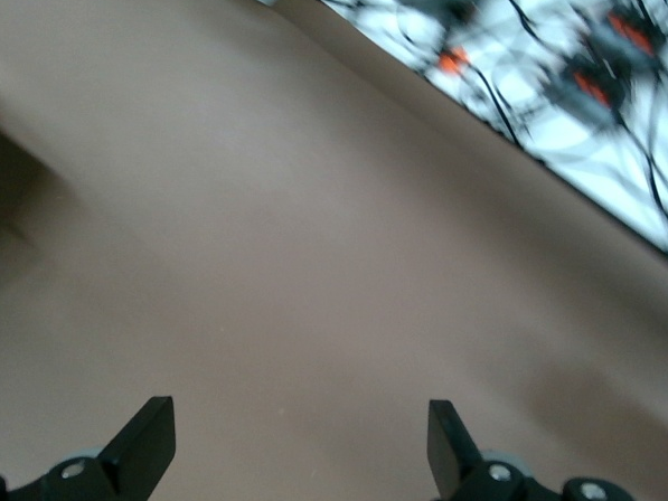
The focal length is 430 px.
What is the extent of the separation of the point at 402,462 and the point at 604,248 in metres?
0.378

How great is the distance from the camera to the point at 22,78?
587 millimetres

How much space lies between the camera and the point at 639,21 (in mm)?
443

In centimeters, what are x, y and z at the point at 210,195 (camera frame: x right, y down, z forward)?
(-16.3, -7.3, 57.2)

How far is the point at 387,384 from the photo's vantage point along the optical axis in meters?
0.556

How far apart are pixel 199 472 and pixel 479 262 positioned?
457 millimetres

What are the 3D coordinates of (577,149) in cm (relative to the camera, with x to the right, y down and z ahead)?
(28.8, -12.0, 50.8)

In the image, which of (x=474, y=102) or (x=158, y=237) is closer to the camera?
(x=474, y=102)

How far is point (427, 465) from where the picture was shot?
0.551m

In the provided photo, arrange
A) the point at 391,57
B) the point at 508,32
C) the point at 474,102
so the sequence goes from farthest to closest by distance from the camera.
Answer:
the point at 391,57 → the point at 474,102 → the point at 508,32

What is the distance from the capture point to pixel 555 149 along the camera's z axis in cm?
51.7

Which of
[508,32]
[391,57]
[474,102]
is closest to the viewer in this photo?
[508,32]

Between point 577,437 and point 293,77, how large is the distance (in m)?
0.593

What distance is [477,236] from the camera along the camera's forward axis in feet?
1.827

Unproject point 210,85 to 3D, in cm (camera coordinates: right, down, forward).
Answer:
(-16.4, -22.0, 57.6)

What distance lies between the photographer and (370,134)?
1.857 ft

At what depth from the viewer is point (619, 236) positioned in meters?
0.550

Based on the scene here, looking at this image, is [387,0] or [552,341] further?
[552,341]

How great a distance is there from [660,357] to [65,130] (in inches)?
32.87

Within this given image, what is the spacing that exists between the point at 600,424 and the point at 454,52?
0.498 meters

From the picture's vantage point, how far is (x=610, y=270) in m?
0.549

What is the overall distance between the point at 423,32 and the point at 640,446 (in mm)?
581

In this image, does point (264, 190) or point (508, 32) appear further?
point (264, 190)
